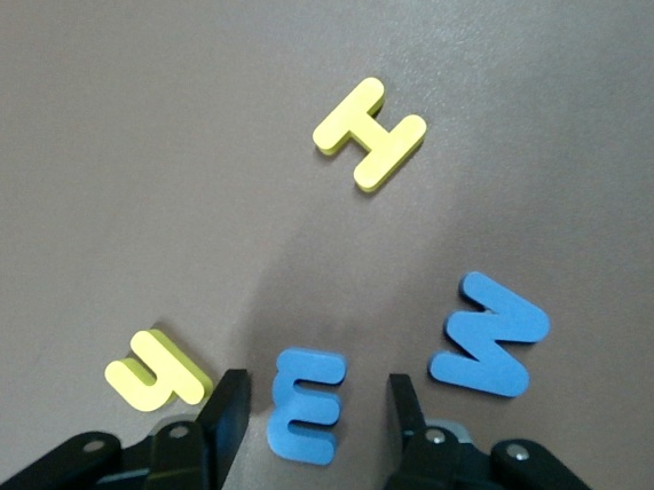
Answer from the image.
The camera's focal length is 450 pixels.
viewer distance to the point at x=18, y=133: 0.182 m
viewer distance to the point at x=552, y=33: 0.157 m
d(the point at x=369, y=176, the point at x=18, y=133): 0.144 m
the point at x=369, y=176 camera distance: 0.154 m
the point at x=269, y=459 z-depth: 0.160 m
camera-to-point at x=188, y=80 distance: 0.174 m
